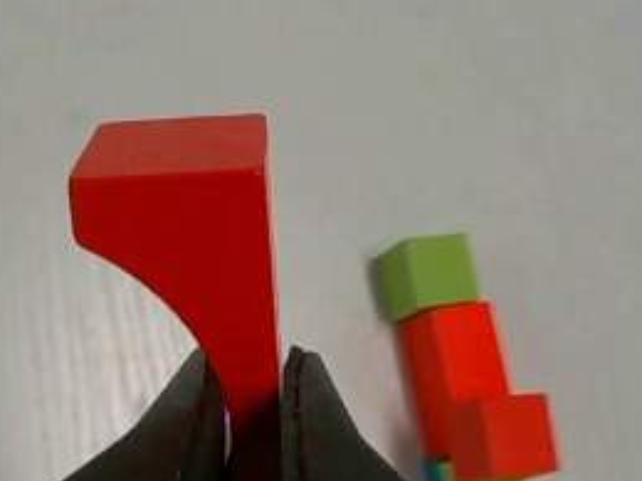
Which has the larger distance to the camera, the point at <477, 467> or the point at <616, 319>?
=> point at <616, 319>
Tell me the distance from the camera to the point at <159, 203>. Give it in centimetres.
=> 11.6
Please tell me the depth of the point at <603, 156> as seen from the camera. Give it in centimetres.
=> 41.1
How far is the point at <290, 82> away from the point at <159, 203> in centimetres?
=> 25.7
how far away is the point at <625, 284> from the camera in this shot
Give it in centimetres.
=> 39.7
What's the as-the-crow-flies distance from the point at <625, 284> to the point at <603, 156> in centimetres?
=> 5.6
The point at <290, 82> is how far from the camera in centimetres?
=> 36.7
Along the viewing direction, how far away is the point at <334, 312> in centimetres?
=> 34.6
